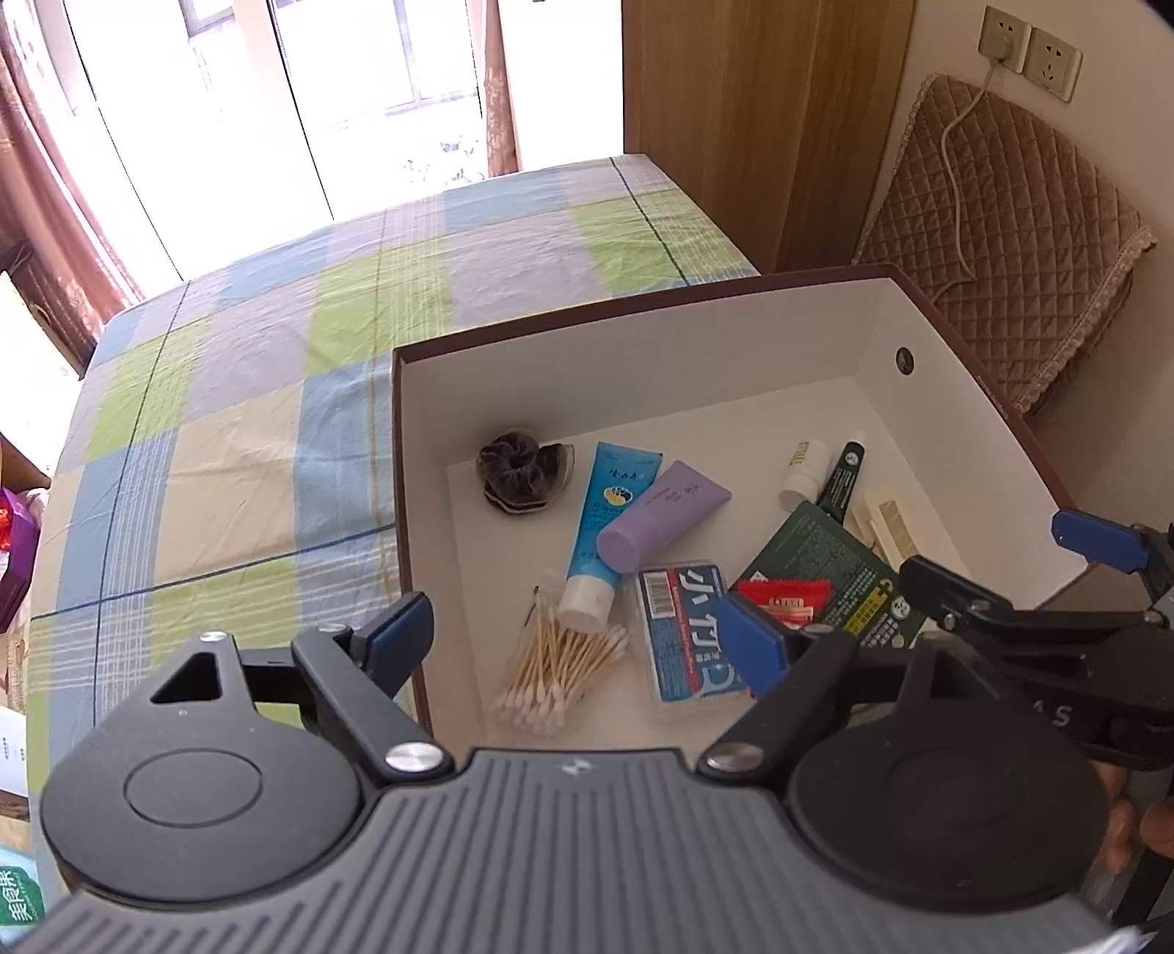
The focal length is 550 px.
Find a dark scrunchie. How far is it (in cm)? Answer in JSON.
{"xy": [523, 474], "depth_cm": 34.6}
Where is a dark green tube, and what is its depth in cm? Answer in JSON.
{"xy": [844, 478], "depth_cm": 35.0}
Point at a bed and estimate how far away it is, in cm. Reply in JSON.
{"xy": [257, 412], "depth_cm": 43.5}
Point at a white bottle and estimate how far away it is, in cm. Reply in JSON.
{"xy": [804, 474], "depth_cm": 34.0}
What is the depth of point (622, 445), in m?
0.391
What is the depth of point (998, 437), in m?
0.261
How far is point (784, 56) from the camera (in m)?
0.569
